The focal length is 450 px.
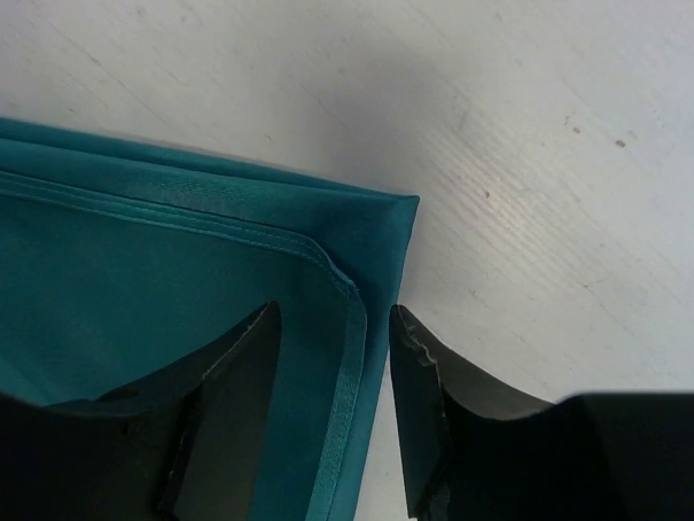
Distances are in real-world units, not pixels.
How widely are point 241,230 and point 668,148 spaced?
147 mm

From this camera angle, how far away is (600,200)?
0.495 ft

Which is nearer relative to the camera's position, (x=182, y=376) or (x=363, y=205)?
(x=182, y=376)

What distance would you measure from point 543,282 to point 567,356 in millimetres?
32

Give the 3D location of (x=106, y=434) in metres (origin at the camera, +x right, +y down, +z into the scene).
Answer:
(-0.025, 0.018, 0.046)

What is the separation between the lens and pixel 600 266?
0.517 ft

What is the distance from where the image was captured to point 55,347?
188 mm

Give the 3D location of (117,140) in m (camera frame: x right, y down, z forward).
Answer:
(-0.082, -0.043, 0.160)

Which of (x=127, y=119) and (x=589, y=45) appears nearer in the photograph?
(x=589, y=45)

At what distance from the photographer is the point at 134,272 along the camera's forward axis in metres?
0.174

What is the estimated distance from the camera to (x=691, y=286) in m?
0.157

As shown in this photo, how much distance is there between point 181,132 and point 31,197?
0.214 ft

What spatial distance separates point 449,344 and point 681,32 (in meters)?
0.125

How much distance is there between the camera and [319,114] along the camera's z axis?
5.95 inches

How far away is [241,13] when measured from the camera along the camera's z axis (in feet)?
0.472

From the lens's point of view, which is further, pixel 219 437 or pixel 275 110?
pixel 275 110

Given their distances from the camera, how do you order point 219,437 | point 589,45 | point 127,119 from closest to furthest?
point 219,437 → point 589,45 → point 127,119

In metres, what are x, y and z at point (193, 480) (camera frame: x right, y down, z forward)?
(-0.024, 0.034, 0.069)

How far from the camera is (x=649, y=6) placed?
133 mm

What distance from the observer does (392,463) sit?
19.1 centimetres

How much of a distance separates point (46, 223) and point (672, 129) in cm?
22.4

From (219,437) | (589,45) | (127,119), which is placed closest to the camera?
(219,437)
